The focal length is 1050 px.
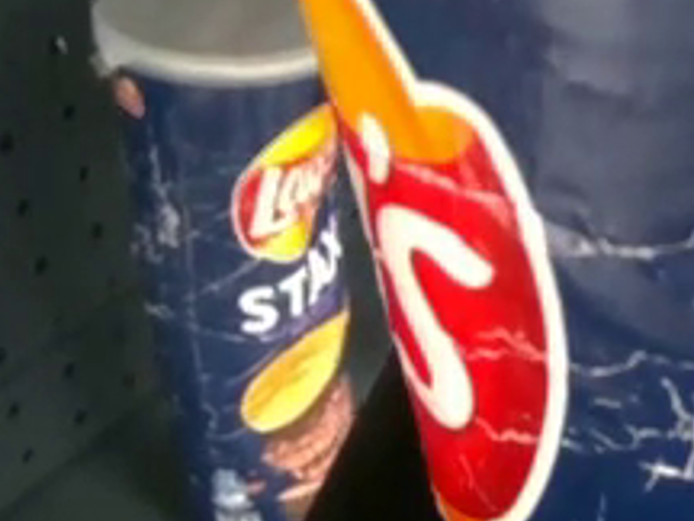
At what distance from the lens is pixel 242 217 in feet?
1.032

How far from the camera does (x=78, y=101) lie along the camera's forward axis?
1.299 feet

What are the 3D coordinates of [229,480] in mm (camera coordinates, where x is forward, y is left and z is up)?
(381, 38, -76)

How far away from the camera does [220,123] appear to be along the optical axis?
0.974 ft

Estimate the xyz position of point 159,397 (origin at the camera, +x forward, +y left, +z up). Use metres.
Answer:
(0.473, 0.075, -0.058)

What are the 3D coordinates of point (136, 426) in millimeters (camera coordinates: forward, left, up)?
(464, 83, -68)

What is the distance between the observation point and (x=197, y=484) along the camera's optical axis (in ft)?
1.277

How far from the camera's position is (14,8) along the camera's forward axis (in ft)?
1.202

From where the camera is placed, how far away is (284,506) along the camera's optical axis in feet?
1.284

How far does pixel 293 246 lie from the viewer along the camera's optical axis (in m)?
0.328

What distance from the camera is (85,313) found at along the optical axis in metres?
0.430

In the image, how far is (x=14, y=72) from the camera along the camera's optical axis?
373mm

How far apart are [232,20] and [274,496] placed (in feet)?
0.561
